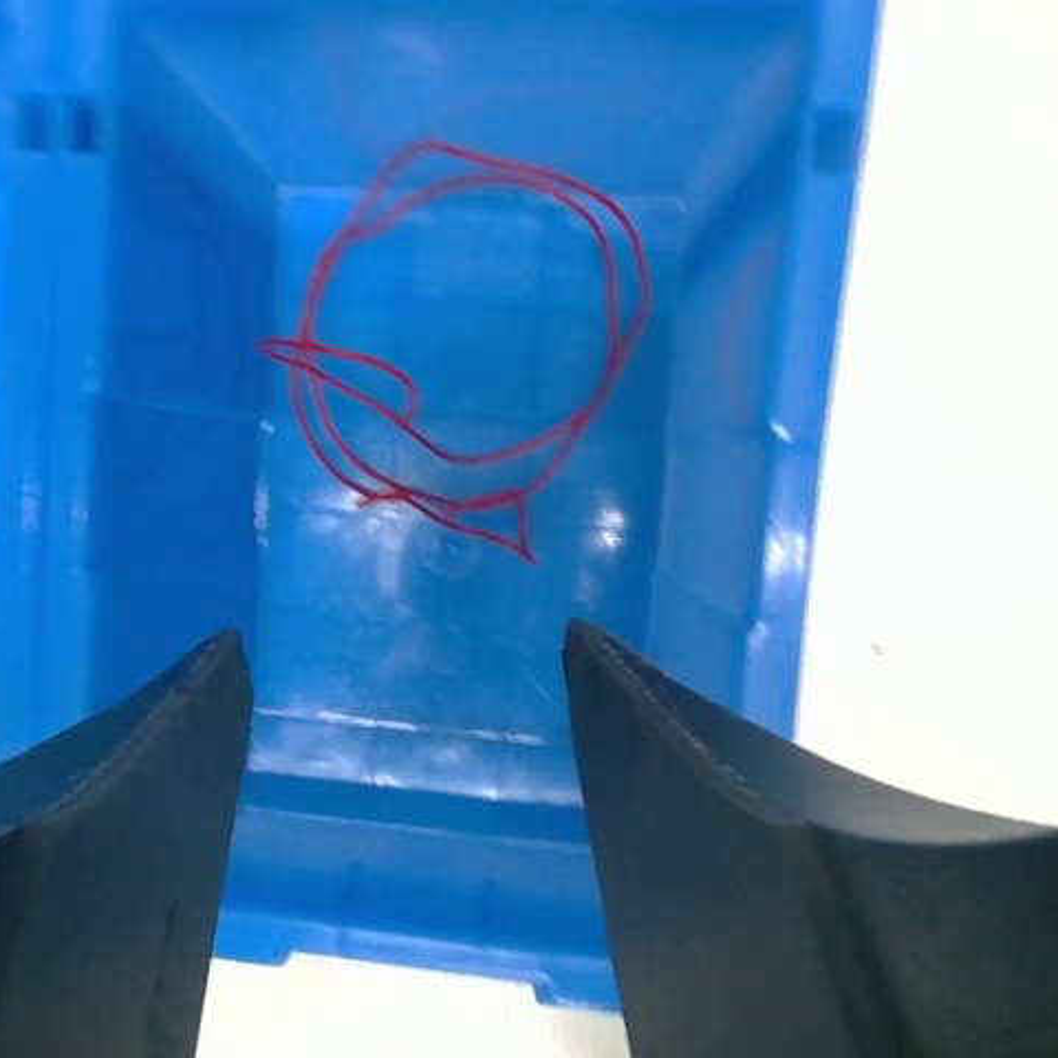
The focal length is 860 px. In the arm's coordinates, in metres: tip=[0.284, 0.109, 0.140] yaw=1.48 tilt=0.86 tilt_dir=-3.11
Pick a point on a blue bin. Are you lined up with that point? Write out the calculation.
Blue bin: pixel (12, 230)
Going straight down, the gripper lands at: (468, 584)
Gap right in the picture ~ -0.080 m
Gap up in the picture ~ 0.078 m
Picture right, in the arm's axes = (cos(yaw), sin(yaw)) = (cos(1.48), sin(1.48)) = (0.091, 0.996)
Picture up, in the arm's axes = (-sin(yaw), cos(yaw)) = (-0.996, 0.091)
Move = gap right * picture right + gap up * picture up = -0.080 * (0.091, 0.996) + 0.078 * (-0.996, 0.091) = (-0.085, -0.073) m
New position = tip + move = (0.284, 0.109) + (-0.085, -0.073) = (0.199, 0.036) m
Distance to move = sqrt((-0.085)**2 + (-0.073)**2) = 0.112 m
Lined up (within 0.02 m)? 0.112 >= 0.02, so no
